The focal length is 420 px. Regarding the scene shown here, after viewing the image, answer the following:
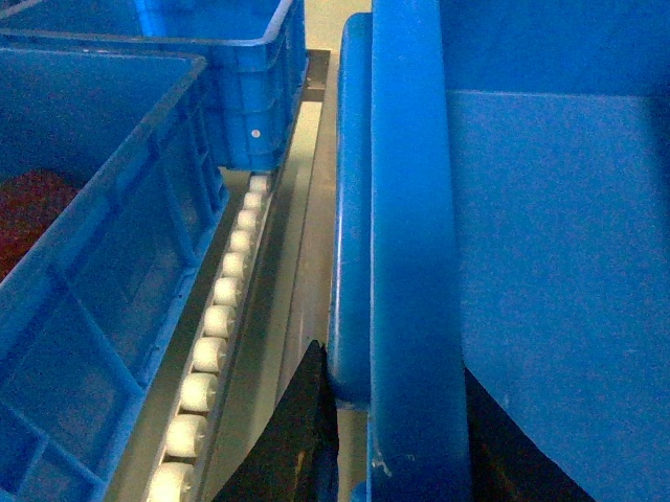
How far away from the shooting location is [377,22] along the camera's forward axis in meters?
0.09

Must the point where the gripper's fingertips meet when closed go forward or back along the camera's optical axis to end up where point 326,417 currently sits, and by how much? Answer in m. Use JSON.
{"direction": "back", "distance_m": 0.021}

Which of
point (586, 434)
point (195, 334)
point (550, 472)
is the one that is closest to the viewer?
point (550, 472)

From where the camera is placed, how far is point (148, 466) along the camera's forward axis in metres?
0.34

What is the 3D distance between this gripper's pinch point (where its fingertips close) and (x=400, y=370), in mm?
35

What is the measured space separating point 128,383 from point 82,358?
6.4 cm

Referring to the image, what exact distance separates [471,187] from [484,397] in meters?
0.21

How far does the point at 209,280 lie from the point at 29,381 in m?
0.26

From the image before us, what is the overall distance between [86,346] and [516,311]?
255 mm

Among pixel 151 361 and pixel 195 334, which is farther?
pixel 195 334

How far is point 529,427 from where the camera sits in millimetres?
217

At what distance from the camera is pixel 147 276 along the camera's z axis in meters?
0.34

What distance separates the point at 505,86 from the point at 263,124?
0.32m

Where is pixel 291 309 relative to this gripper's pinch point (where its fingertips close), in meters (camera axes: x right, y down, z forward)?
(-0.052, 0.017, 0.246)

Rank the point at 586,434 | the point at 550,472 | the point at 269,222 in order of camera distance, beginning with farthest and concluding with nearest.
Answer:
the point at 269,222
the point at 586,434
the point at 550,472

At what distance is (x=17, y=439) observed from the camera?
20.8 centimetres

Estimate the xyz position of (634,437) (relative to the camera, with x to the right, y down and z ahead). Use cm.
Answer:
(14.2, 8.7, 20.7)

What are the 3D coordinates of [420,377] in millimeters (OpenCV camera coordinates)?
(12, 18, 66)

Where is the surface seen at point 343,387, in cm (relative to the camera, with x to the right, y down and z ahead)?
(0.0, 2.6, 8.5)

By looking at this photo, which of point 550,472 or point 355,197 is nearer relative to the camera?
point 550,472

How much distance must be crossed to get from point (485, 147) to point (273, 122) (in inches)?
13.32

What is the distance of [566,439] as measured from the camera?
206mm

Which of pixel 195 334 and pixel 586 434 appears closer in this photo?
pixel 586 434

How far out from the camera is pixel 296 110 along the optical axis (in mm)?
685

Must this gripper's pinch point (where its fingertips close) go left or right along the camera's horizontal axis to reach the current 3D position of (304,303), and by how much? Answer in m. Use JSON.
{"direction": "left", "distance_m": 0.038}

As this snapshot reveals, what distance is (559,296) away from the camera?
236 mm

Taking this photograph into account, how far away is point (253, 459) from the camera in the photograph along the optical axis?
0.07 m
